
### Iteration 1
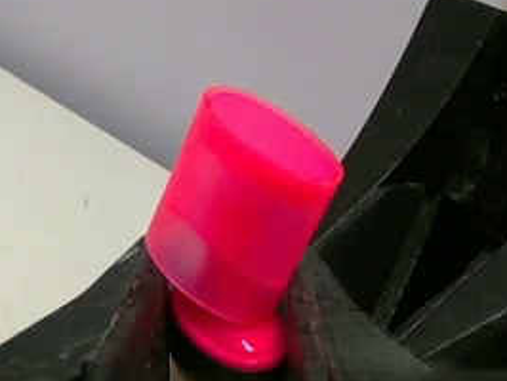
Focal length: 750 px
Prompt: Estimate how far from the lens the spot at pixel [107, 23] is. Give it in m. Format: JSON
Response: {"estimate_m": 0.841}

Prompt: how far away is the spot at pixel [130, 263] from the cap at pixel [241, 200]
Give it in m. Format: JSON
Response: {"estimate_m": 0.030}

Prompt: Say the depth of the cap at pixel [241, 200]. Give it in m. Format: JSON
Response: {"estimate_m": 0.110}

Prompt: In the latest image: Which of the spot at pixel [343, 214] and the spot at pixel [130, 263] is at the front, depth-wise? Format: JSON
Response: {"estimate": "spot at pixel [130, 263]"}


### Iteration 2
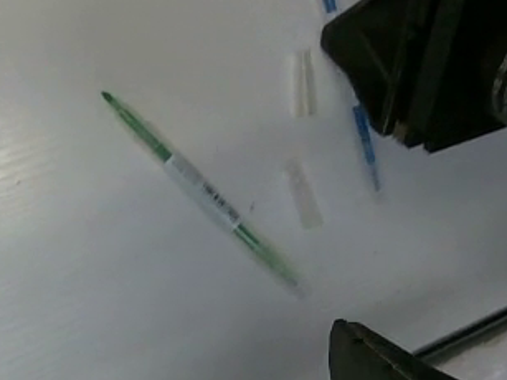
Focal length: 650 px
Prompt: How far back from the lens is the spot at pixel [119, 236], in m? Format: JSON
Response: {"estimate_m": 0.317}

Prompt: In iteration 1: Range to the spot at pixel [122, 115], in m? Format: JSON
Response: {"estimate_m": 0.879}

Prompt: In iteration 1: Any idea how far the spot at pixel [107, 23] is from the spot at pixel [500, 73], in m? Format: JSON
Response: {"estimate_m": 0.710}

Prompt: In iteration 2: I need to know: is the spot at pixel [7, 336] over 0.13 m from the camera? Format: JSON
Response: {"estimate": true}

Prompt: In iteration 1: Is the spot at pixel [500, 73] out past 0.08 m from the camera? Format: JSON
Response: {"estimate": true}

